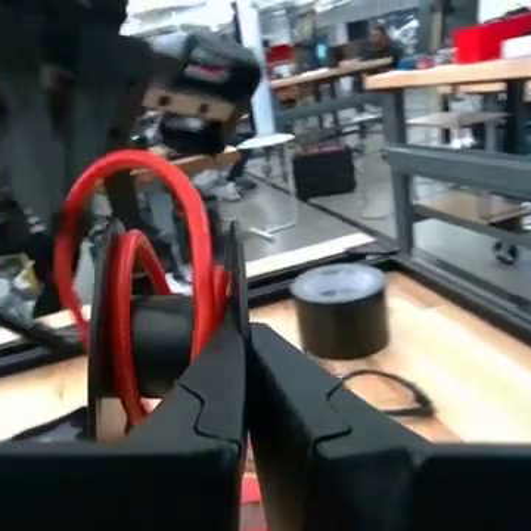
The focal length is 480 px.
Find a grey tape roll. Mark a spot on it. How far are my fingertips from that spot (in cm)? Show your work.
Where the fingertips would meet: at (244, 342), depth ≈ 10.9 cm
Grey tape roll: at (341, 309), depth ≈ 50.9 cm
Ahead = object depth - fingertip depth = 50.9 - 10.9 = 40.0 cm
Right of the fingertips ≈ 14.2 cm
Down from the fingertips ≈ 3.3 cm
Straight-line distance = sqrt(ahead^2 + right^2 + down^2) = sqrt(40.0^2 + 14.2^2 + 3.3^2) = 42.6 cm
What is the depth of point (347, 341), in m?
0.521
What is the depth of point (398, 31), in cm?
481.1
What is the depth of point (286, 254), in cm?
84.7
